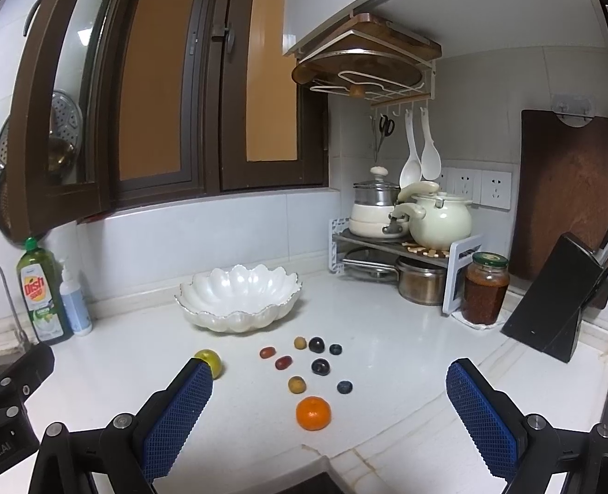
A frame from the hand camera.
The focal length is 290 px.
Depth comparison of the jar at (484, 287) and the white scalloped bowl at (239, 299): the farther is the white scalloped bowl.
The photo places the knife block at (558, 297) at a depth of 36.2 centimeters.
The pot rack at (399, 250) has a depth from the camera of 65.3 centimeters.
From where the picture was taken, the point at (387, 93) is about 66.6 centimeters away.
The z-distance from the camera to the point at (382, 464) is 24.2 centimeters.
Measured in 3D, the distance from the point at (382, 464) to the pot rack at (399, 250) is 49.5 centimeters.
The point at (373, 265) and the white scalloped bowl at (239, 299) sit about 35.3 centimeters from each other.
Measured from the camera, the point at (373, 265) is 73.5 centimeters away.
